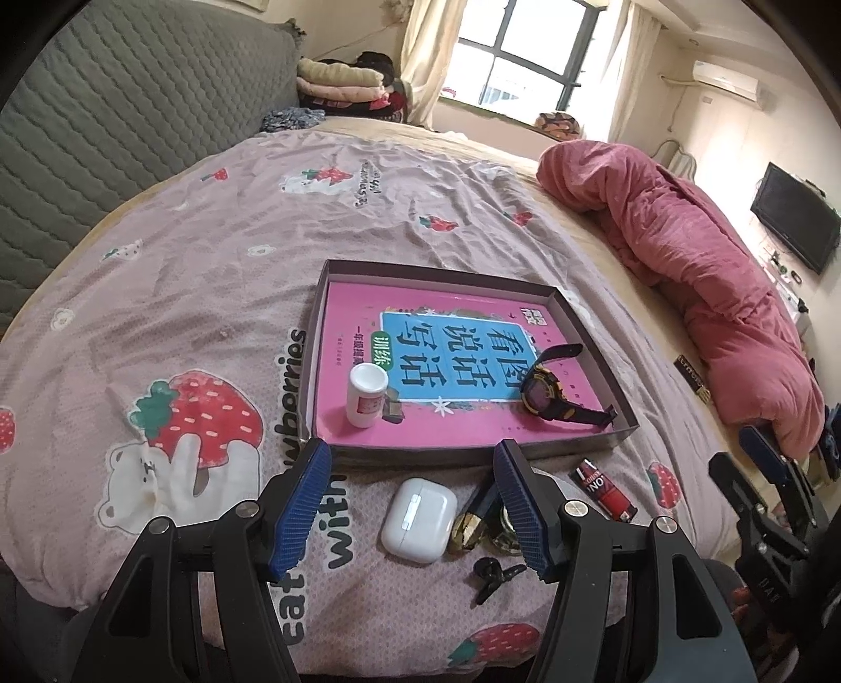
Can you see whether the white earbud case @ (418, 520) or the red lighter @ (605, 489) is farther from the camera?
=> red lighter
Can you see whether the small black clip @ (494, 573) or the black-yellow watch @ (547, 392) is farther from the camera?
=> black-yellow watch
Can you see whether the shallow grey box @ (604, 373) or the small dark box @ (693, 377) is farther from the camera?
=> small dark box
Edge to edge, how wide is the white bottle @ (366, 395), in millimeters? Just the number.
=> 26
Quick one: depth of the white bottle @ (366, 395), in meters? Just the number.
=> 0.214
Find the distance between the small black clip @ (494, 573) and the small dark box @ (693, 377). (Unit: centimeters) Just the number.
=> 51.0
